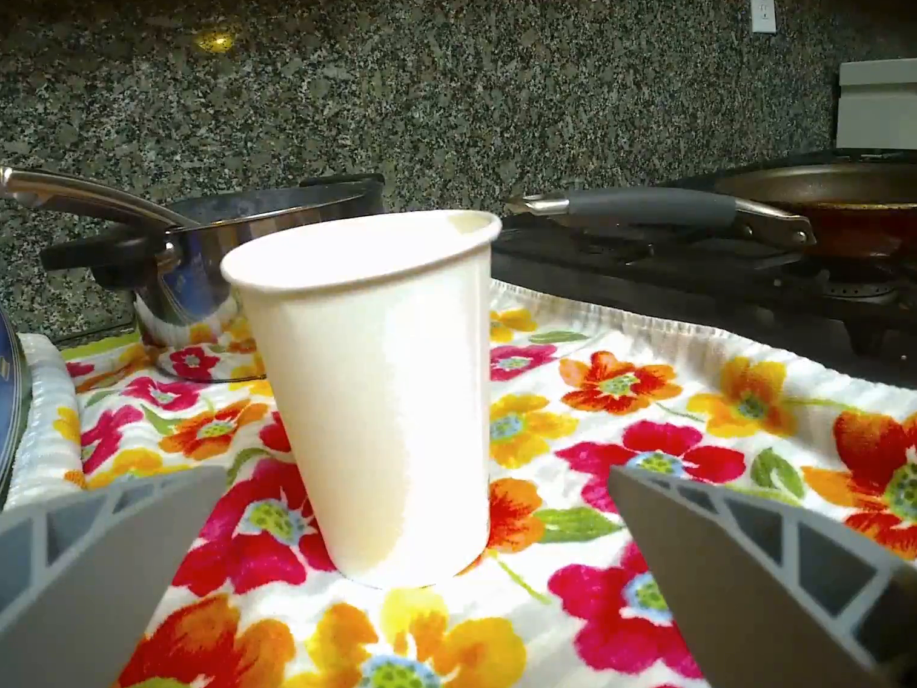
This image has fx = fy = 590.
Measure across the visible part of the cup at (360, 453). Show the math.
True size ~ 12.3 cm
Endpoints: (360, 217), (360, 581)
Size in the image = 581 - 217 = 364 px
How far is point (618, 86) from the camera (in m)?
0.806
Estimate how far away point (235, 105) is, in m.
0.581
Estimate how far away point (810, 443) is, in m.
0.216
